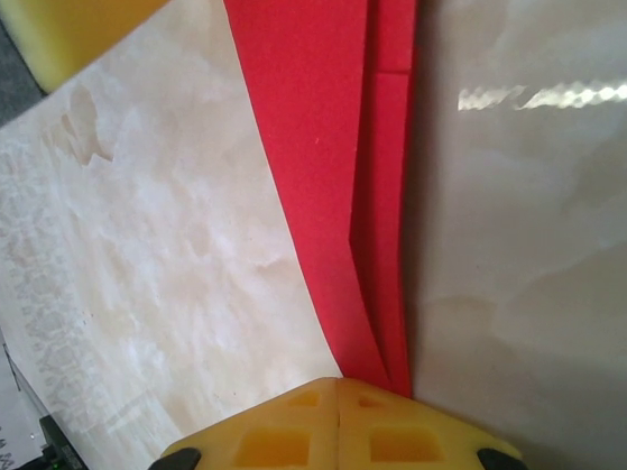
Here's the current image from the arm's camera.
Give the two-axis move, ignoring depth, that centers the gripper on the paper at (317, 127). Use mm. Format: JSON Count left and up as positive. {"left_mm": 4, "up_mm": 57}
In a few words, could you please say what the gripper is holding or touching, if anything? A folded red strip, seemingly paper
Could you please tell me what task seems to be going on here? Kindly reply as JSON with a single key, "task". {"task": "folding or handling a strip of paper"}
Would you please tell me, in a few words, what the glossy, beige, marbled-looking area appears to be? A shiny marbled surface
